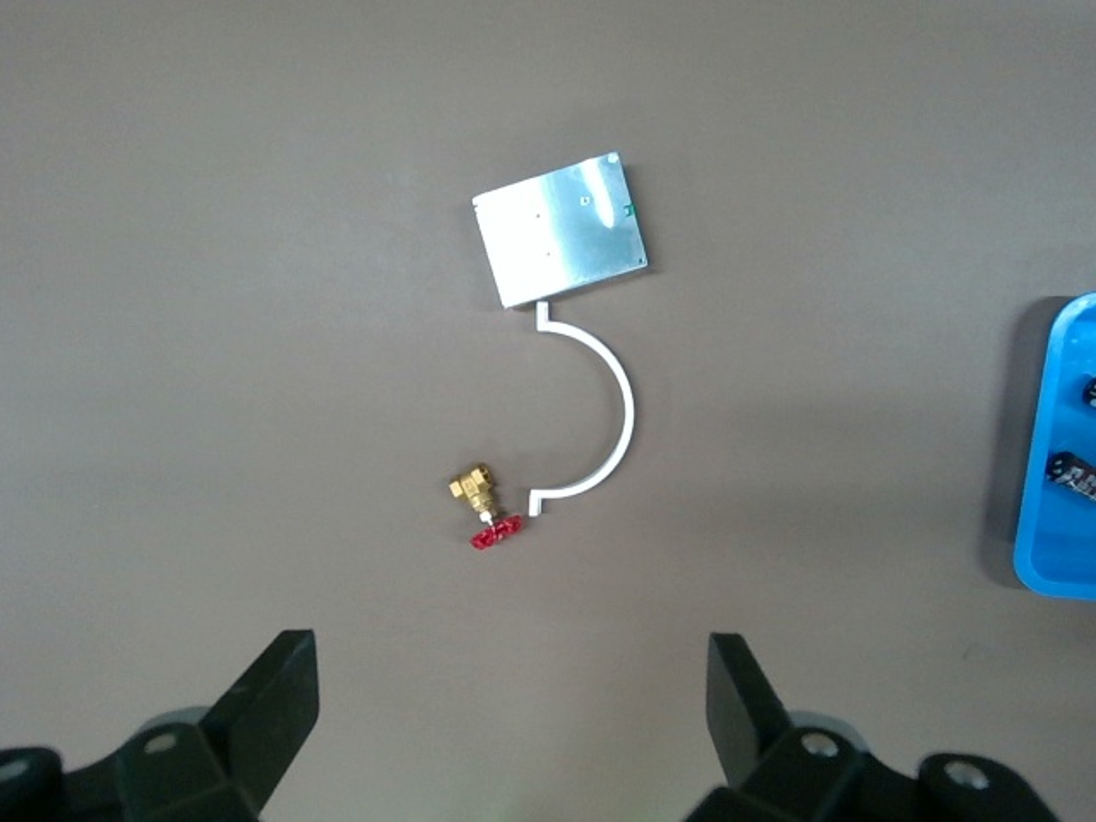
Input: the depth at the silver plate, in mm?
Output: 569
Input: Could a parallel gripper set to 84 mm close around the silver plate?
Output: No
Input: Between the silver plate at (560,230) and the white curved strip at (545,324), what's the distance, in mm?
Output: 83
